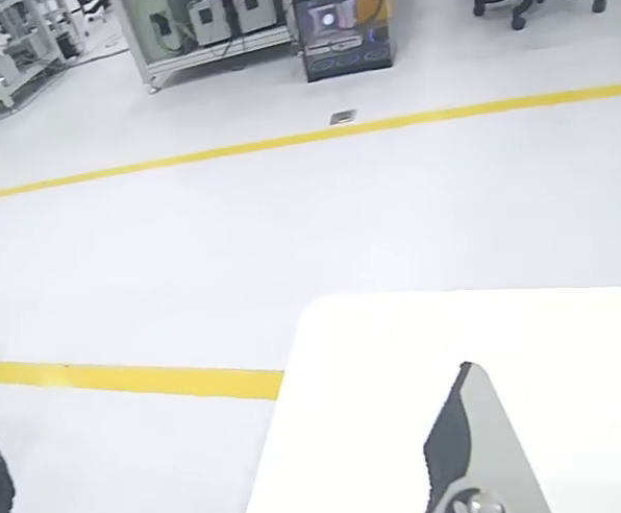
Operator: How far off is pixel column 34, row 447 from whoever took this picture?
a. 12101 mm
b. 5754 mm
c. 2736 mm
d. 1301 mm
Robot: d. 1301 mm
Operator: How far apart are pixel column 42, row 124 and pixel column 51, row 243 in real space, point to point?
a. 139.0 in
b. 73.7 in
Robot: b. 73.7 in
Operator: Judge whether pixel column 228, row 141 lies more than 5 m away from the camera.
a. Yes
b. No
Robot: b. No
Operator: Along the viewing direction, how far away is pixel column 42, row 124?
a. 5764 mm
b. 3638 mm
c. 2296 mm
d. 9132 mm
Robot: b. 3638 mm
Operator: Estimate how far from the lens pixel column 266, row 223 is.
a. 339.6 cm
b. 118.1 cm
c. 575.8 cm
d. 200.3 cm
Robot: d. 200.3 cm
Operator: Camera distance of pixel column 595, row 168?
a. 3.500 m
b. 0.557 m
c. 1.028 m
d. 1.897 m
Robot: d. 1.897 m
